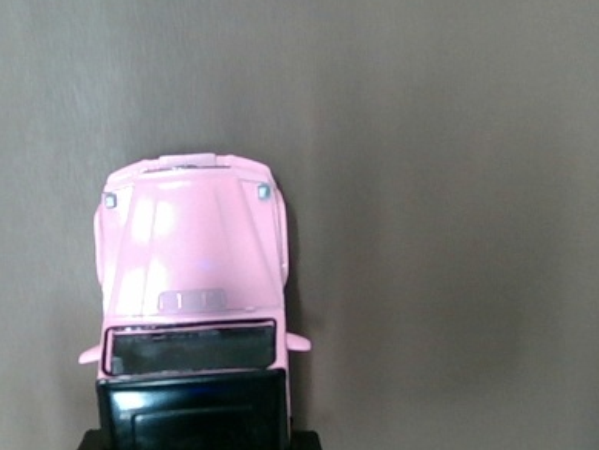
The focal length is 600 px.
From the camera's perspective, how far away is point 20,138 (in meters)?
0.17

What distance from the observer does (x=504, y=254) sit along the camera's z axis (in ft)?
0.60

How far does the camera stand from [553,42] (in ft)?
0.59

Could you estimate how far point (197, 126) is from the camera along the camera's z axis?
0.17m

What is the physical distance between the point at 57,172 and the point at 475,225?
0.12 meters

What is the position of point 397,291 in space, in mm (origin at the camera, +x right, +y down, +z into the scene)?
(28, 20, 179)

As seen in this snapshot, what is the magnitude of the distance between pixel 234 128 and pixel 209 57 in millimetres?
21

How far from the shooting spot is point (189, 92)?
0.17 metres

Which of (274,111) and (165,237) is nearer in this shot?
(165,237)

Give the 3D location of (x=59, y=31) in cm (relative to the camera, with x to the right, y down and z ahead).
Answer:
(-6.9, -5.6, 16.5)

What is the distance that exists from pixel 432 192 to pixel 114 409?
0.11m

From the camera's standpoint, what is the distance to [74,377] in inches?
6.68

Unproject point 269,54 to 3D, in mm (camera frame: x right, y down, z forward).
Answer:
(-9, -49, 172)

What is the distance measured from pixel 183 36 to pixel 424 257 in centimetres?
9.5

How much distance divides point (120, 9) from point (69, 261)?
2.92 inches

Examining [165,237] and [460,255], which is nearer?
[165,237]

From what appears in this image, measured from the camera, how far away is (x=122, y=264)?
0.464 ft

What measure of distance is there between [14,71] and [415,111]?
116 mm

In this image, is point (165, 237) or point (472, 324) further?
point (472, 324)

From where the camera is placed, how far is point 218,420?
13.2cm

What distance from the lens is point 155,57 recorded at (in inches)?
6.63
